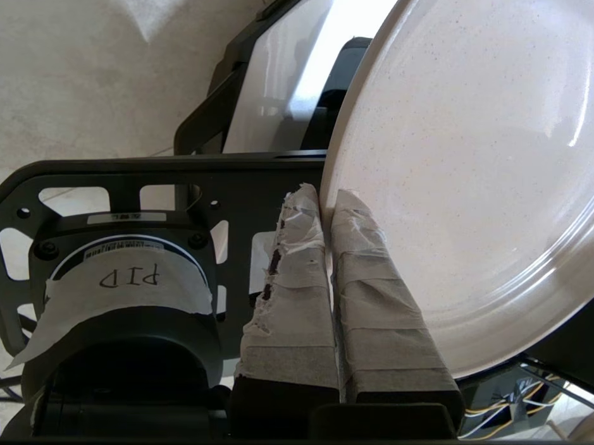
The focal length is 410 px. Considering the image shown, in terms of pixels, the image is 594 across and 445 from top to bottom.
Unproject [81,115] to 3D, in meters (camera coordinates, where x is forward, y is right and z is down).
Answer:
(0.601, -0.318, -0.158)

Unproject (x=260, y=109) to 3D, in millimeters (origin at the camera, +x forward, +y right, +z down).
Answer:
(445, -39, -122)

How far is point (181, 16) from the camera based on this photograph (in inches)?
22.84

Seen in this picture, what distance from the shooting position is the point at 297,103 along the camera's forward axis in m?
0.445

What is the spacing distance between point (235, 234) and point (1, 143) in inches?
20.81

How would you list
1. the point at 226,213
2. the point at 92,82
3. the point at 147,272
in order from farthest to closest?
the point at 92,82, the point at 226,213, the point at 147,272

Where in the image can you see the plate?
(491, 183)

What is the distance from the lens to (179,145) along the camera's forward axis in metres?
0.455

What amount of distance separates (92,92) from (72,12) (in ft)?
0.339

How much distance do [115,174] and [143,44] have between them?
17.58 inches

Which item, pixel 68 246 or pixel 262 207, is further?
pixel 262 207

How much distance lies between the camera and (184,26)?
58.7 centimetres

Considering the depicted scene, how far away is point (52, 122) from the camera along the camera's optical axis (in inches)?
23.33

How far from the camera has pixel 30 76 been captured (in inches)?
21.92

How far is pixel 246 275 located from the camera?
0.267 meters

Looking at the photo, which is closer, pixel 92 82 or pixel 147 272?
pixel 147 272

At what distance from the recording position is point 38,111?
58.1cm

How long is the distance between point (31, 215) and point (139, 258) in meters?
0.068
